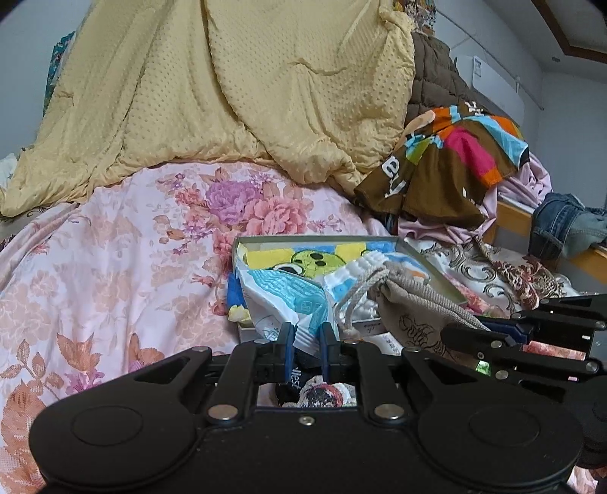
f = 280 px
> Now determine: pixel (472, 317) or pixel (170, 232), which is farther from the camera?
Pixel (170, 232)
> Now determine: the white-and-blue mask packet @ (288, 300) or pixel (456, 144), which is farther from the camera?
Pixel (456, 144)
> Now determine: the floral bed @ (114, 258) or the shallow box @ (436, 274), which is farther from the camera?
The shallow box
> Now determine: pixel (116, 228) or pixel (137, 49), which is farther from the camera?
Pixel (137, 49)
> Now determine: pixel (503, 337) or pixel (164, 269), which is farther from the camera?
Pixel (164, 269)
